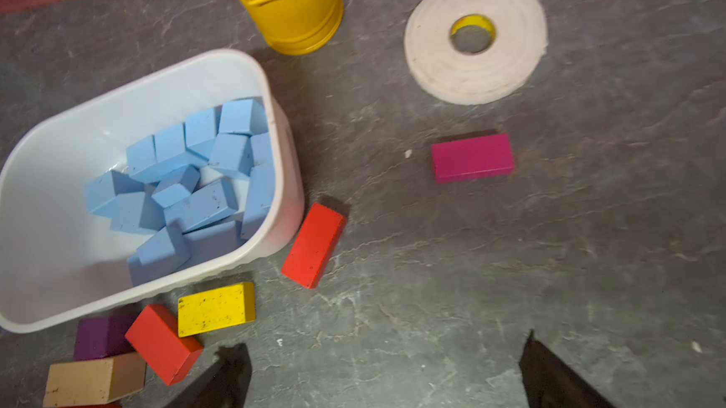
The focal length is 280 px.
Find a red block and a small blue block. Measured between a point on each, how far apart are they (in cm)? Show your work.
Red block: at (171, 354), depth: about 22.6 cm
Small blue block: at (176, 187), depth: about 24.7 cm
Gap in the image plane: about 12.7 cm
Depth gap = 24.7 - 22.6 = 2.1 cm
Distance = sqrt(gap in the image plane^2 + depth gap^2) = sqrt(12.7^2 + 2.1^2) = 12.9 cm
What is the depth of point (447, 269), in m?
0.221
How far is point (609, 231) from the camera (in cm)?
20.8
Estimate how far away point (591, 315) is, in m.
0.198
